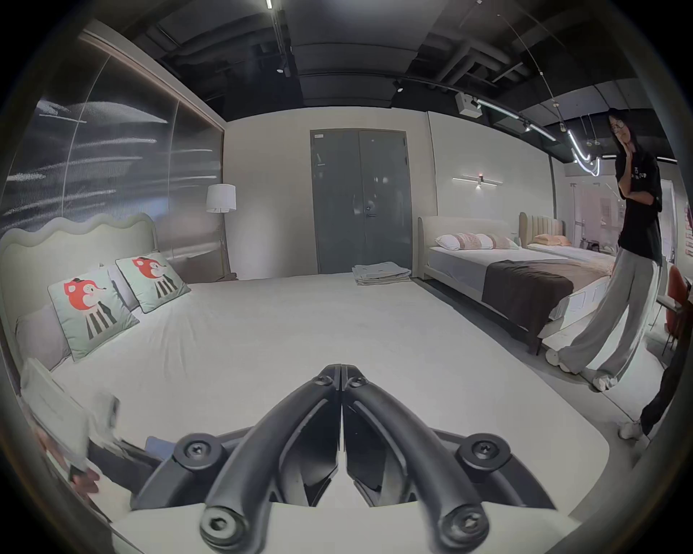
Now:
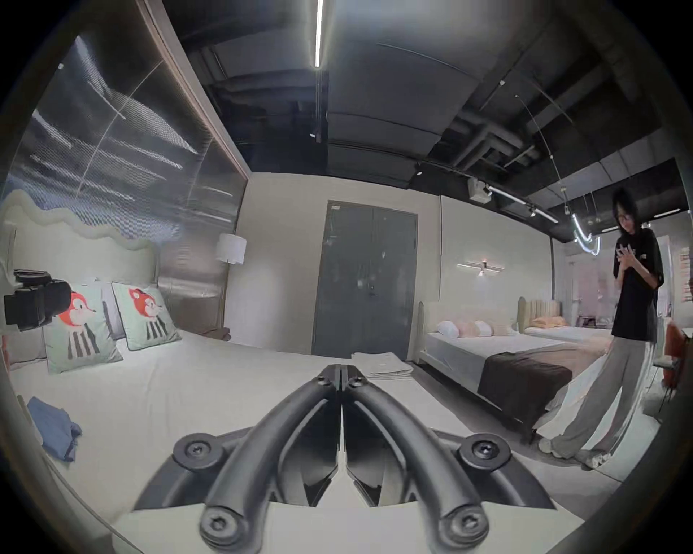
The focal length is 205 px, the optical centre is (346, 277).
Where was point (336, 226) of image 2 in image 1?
[322, 154]
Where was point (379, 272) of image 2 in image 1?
[373, 192]
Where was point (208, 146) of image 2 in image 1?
[176, 111]
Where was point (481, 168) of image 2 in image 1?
[468, 83]
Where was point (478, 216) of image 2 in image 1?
[470, 131]
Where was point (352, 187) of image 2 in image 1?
[332, 114]
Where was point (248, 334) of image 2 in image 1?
[255, 273]
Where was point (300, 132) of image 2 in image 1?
[267, 71]
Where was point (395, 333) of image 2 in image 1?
[398, 254]
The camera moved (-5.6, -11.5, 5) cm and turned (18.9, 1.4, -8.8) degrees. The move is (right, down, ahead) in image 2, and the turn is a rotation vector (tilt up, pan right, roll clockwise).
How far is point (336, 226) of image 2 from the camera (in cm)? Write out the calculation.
In image 1: (322, 154)
Lens distortion: too large to triangulate
Depth by eye ≈ 297.9 cm
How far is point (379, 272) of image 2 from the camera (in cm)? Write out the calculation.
In image 1: (373, 192)
Lens distortion: small
With the camera's turn undone = (373, 192) rotated by (-18.9, -1.4, 8.8) degrees = (373, 268)
Parallax in x = 373 - 379 = -6 px, too small to triangulate
Depth by eye ≈ 298.2 cm
